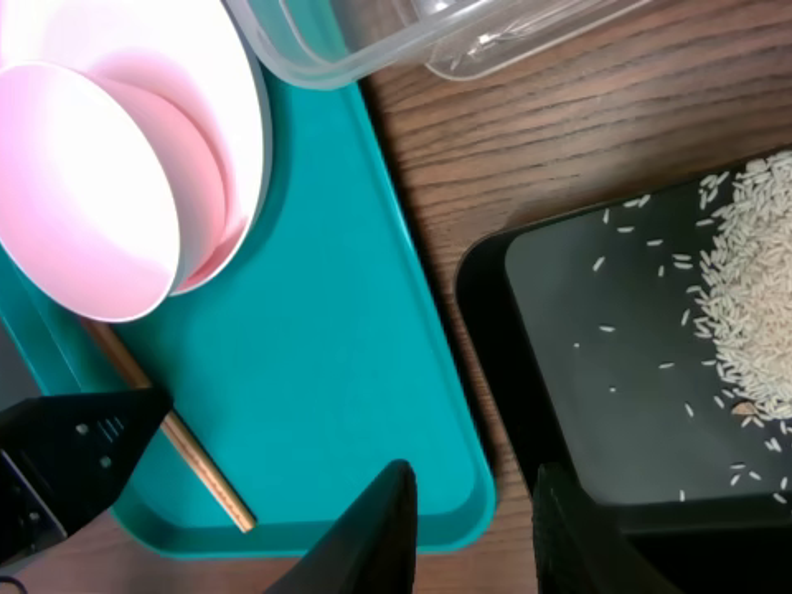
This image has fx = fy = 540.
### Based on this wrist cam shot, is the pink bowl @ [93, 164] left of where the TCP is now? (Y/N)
Y

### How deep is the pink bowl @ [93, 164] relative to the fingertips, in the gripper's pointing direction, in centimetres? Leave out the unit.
21.9

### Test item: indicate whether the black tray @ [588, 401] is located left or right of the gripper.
right

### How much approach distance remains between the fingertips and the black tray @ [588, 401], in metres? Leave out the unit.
0.140

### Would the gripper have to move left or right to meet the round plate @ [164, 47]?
left

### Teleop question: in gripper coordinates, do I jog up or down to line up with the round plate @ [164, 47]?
up

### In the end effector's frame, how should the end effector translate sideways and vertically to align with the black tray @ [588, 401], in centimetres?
5.4 right / 8.1 down

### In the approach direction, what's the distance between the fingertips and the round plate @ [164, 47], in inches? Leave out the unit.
8.2

